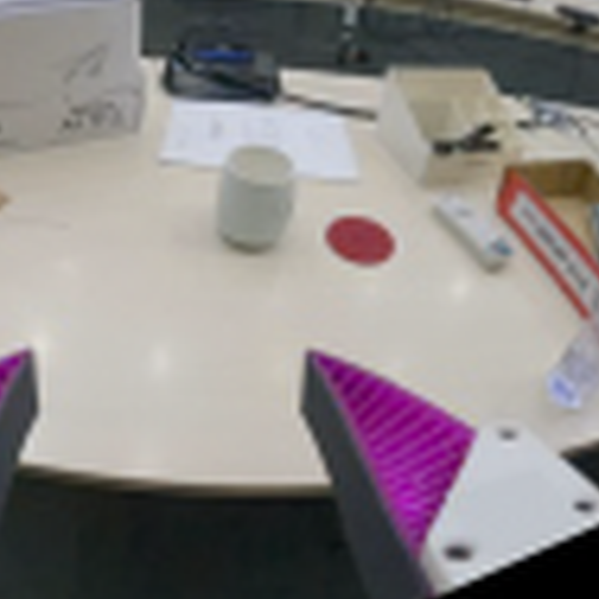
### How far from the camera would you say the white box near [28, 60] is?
61.8 cm

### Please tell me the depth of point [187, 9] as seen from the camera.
242.4 cm

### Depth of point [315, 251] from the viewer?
68.5 cm

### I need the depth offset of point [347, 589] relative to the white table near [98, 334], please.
59.1 cm

